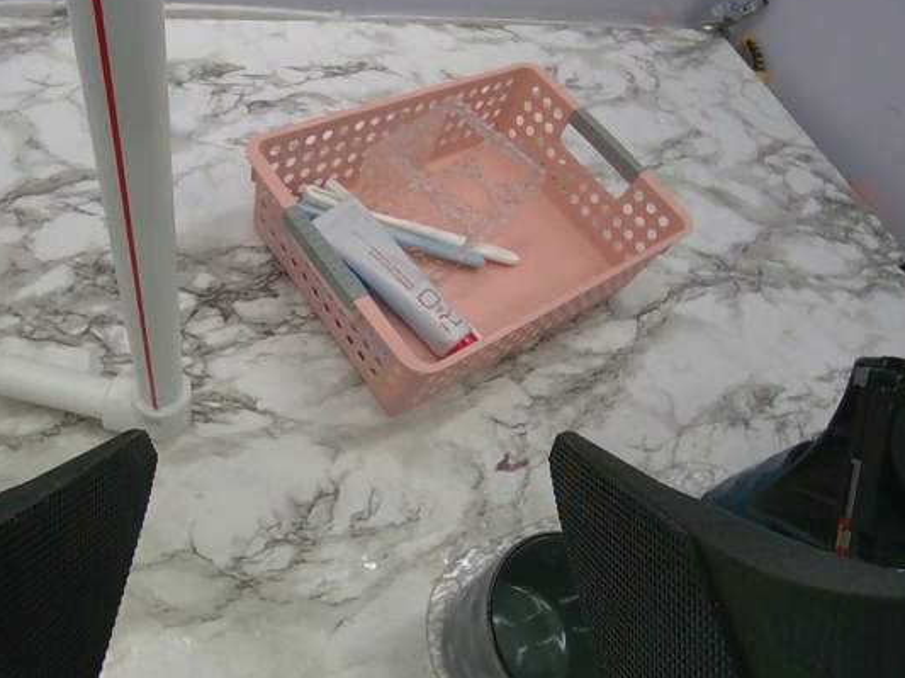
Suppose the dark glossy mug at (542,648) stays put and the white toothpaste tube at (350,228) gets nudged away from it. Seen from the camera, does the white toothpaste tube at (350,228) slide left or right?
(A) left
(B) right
A
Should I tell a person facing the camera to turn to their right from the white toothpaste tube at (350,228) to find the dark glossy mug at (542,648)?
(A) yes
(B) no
B
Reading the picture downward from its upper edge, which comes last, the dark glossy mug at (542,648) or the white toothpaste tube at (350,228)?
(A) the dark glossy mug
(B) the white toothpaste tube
A
